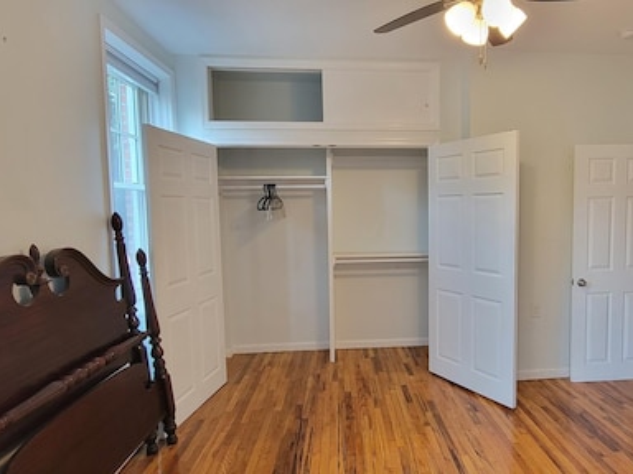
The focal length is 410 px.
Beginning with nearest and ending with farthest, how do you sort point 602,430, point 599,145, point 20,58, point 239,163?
point 20,58 → point 602,430 → point 599,145 → point 239,163

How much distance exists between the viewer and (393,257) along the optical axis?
3.98 meters

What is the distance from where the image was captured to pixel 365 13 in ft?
8.56

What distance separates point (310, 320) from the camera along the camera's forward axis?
4.27m

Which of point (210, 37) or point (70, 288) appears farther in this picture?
point (210, 37)

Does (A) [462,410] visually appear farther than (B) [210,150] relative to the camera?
No

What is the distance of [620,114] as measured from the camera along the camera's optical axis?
304 centimetres

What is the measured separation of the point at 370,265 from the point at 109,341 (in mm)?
2430

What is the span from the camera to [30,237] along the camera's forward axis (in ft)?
6.81

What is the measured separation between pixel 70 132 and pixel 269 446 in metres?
2.10

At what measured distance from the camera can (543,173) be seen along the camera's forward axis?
10.2 ft

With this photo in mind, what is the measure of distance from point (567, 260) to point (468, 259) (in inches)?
36.2

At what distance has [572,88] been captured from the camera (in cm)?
307

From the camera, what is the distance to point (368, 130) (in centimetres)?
354

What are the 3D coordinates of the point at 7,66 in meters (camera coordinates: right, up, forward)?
(-1.25, 0.71, 1.95)

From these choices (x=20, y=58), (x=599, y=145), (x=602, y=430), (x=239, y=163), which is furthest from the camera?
(x=239, y=163)

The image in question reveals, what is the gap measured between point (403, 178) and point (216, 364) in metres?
2.39

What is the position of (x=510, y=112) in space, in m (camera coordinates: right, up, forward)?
(1.62, 1.04, 3.15)

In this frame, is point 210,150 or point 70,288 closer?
point 70,288

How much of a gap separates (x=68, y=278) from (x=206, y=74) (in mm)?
2176

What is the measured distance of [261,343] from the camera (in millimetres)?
4323

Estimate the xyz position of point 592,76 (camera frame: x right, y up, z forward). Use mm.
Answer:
(2318, 1355, 3038)

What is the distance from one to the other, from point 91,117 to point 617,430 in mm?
3736
